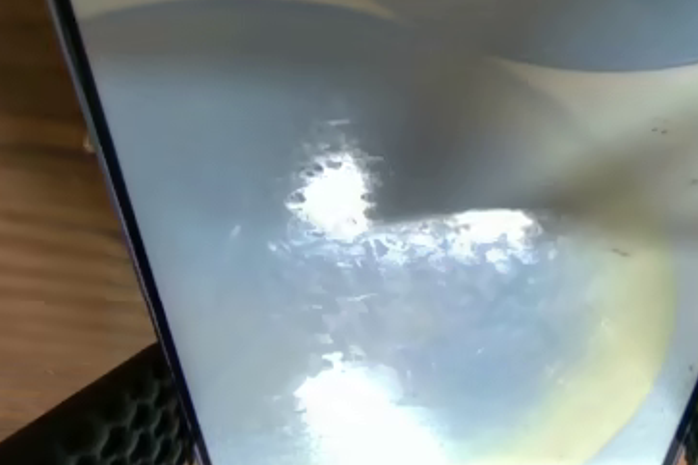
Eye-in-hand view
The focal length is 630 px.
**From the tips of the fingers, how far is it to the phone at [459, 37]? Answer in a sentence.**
The gap is 5.8 centimeters.

